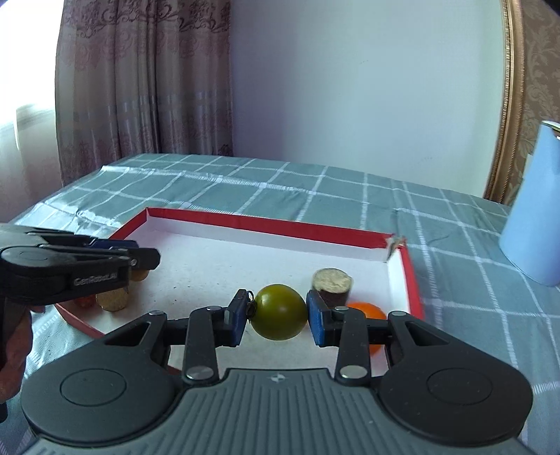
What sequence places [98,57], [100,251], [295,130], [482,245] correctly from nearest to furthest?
1. [100,251]
2. [482,245]
3. [98,57]
4. [295,130]

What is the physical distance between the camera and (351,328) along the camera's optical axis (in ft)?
0.264

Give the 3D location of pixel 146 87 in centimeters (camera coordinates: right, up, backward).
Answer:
(-50.1, 56.2, -80.5)

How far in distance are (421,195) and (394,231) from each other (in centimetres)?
19.2

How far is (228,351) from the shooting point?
186mm

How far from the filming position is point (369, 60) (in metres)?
0.798

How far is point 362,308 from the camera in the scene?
0.600 ft

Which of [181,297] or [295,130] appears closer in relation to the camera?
[181,297]

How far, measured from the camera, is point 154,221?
32.3 centimetres

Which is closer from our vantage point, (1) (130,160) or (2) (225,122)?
(1) (130,160)

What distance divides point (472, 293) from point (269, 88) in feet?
3.796

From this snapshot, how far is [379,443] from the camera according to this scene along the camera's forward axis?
0.034 meters

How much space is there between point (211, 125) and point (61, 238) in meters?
1.212

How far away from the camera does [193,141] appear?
1.170 meters

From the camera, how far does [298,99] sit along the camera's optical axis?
103.5cm

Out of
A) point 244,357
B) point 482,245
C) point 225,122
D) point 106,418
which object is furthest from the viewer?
point 225,122

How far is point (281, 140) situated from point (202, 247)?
997 mm

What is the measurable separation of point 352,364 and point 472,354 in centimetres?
3.7

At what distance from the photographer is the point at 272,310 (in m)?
0.125

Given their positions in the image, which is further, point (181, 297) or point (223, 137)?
point (223, 137)

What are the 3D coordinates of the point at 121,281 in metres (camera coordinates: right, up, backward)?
(-0.093, -0.029, -0.136)

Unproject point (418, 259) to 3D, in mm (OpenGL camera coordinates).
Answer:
(174, -31, -287)

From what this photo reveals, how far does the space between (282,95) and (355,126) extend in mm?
365
